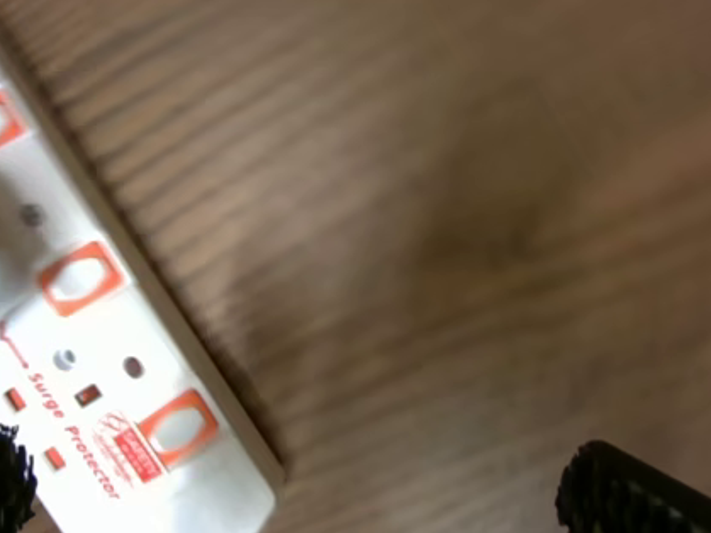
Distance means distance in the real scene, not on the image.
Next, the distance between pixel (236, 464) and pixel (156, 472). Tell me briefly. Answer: That's roughly 2.5 centimeters.
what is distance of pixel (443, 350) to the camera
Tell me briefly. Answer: 18.6 centimeters, roughly.
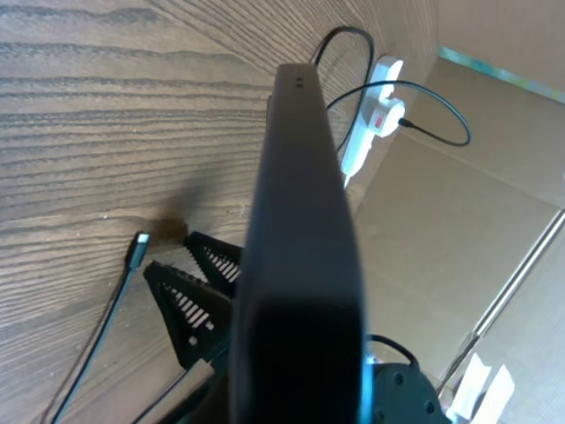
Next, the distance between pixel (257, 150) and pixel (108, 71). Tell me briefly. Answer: That's roughly 19.4 centimeters.
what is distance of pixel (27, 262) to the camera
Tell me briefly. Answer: 20.2 centimeters, roughly.
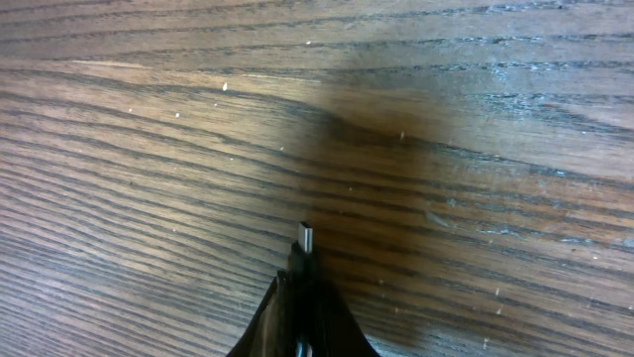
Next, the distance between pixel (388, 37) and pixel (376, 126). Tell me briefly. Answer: That's roughly 2.4 centimeters.
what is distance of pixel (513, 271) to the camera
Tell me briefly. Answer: 8.4 centimeters, roughly.
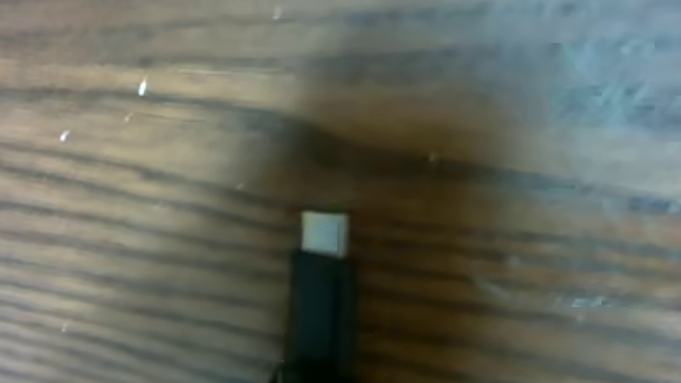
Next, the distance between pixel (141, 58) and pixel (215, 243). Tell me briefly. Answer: That's roughly 3.7 centimeters.
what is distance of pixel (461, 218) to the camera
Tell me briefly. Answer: 9.2 centimeters, roughly.
